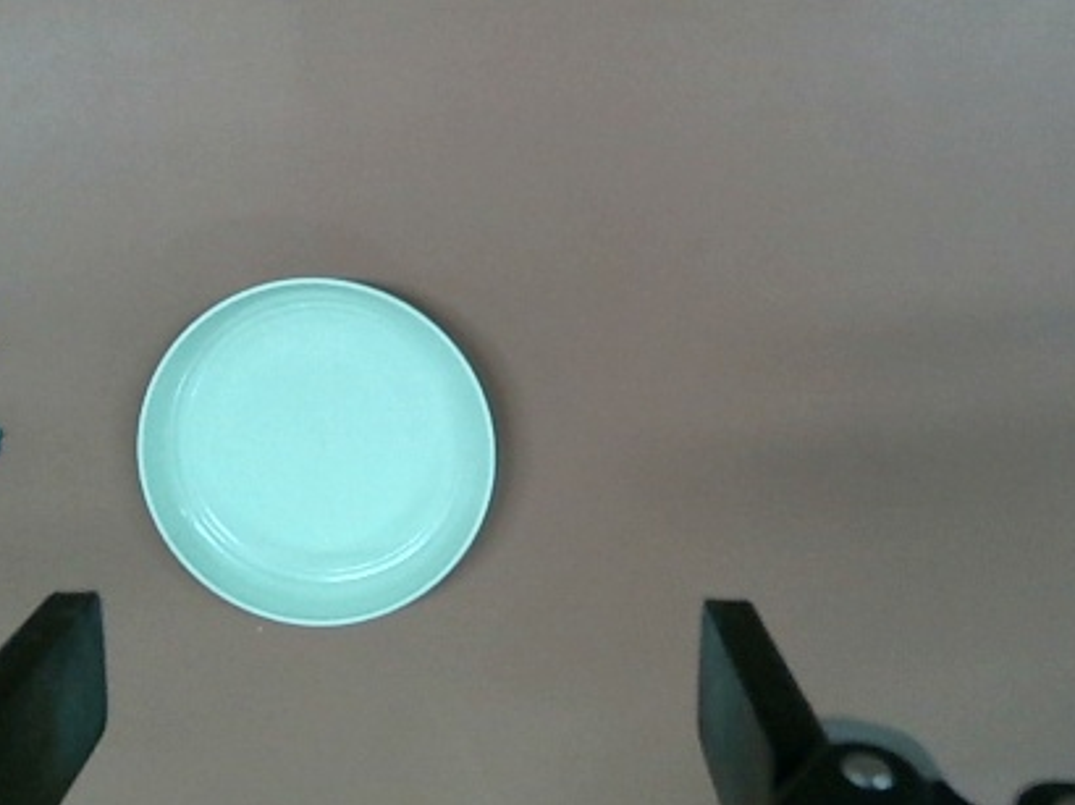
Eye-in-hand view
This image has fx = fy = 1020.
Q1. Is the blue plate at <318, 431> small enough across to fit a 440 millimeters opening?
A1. Yes.

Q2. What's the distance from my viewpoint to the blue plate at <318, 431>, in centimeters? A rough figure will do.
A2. 58

